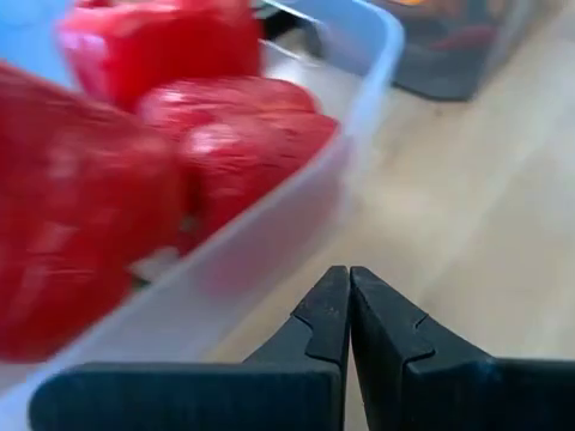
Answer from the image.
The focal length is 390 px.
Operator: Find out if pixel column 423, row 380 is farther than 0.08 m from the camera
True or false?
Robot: False.
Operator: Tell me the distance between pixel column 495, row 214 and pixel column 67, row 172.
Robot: Approximately 16.5 cm.
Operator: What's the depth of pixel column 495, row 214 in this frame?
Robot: Approximately 17.0 cm.
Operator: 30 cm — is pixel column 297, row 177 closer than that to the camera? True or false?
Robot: True.
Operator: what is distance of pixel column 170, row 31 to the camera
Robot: Approximately 13.4 cm.
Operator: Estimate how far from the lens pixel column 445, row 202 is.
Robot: Approximately 17.7 cm.
